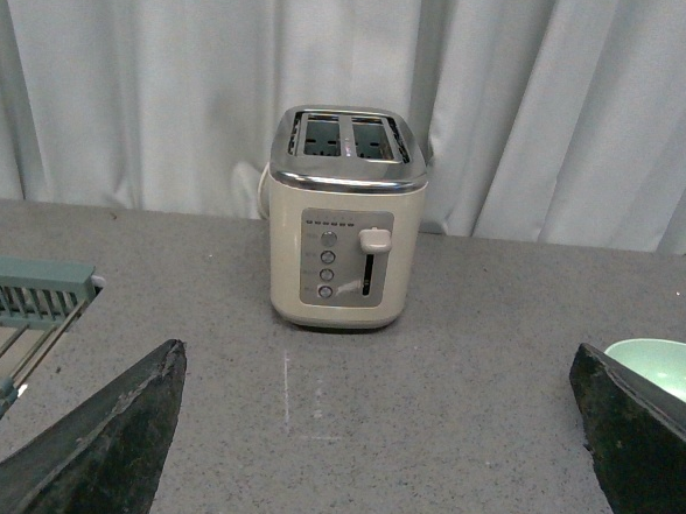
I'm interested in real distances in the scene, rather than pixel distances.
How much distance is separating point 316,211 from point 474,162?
1.089 feet

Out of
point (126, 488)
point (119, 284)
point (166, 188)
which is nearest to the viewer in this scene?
point (126, 488)

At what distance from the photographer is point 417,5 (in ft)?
1.820

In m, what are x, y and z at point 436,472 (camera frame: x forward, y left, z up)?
(0.374, -0.076, -0.176)

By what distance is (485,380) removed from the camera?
0.466m

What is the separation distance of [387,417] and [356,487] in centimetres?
7.6

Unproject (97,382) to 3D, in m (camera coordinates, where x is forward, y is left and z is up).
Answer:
(0.426, 0.231, -0.118)

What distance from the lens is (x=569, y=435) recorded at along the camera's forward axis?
0.417m

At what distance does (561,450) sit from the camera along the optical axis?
1.319ft

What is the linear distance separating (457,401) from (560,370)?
0.425 ft

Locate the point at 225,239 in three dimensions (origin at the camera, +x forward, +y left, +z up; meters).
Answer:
(0.666, 0.169, 0.025)

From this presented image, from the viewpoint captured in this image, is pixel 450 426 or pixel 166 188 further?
pixel 166 188

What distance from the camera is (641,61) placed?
58.2cm

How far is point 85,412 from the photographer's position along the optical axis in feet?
0.237

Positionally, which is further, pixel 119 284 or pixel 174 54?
pixel 174 54

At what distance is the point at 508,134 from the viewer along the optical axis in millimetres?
644

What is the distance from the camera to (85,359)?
17.78 inches

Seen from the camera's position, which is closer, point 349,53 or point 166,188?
point 349,53

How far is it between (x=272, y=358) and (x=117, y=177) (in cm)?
43.4

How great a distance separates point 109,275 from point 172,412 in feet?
1.808

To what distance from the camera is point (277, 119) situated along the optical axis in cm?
64.6

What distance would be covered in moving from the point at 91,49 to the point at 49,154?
0.174 metres

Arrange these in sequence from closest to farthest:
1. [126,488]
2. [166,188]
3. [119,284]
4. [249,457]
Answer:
[126,488] → [249,457] → [119,284] → [166,188]
